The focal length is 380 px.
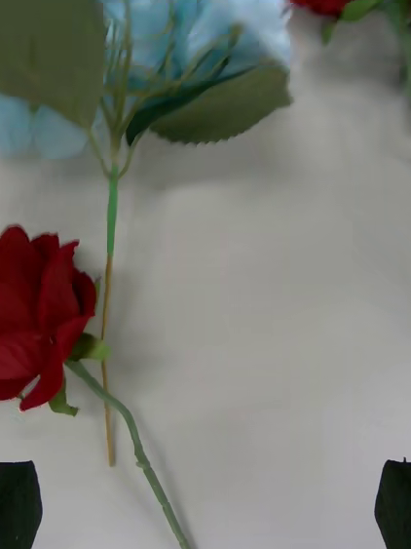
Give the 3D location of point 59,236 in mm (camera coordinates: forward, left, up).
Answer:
(227, 86, 22)

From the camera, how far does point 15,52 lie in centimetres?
14.4

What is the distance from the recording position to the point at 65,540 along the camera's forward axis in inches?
9.31

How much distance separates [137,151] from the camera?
23.3 cm

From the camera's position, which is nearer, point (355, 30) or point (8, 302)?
point (8, 302)

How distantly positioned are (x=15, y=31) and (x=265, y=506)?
299 millimetres

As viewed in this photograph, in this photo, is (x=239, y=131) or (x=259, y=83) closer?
(x=259, y=83)

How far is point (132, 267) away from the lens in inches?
9.29

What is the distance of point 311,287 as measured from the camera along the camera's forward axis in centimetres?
25.9

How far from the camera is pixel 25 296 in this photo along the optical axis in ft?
0.538

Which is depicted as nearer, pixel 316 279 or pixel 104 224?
pixel 104 224

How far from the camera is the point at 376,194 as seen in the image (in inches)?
10.44

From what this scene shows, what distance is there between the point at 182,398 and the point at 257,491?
3.49 inches

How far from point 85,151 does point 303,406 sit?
0.717 ft

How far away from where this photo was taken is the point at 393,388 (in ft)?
0.907

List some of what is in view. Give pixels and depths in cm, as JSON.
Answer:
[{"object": "red rose", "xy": [28, 328], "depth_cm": 16.5}]

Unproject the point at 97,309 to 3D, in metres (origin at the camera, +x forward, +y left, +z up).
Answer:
(0.232, 0.065, -0.021)

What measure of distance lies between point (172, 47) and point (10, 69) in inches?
2.69
